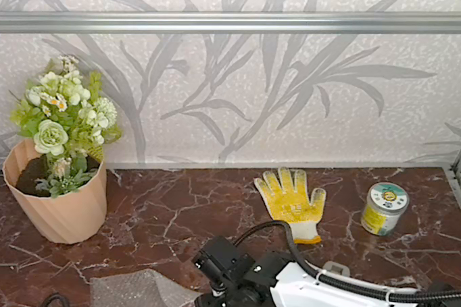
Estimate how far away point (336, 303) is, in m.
0.574
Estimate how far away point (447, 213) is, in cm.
115.0
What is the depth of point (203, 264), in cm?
73.9
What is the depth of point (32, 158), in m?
1.062
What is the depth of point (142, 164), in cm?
127.1
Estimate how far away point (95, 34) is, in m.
1.009
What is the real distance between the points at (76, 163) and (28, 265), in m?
0.244
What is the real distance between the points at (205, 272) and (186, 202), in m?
0.436
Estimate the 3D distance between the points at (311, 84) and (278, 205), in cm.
28.0
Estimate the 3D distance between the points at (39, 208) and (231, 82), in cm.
48.7
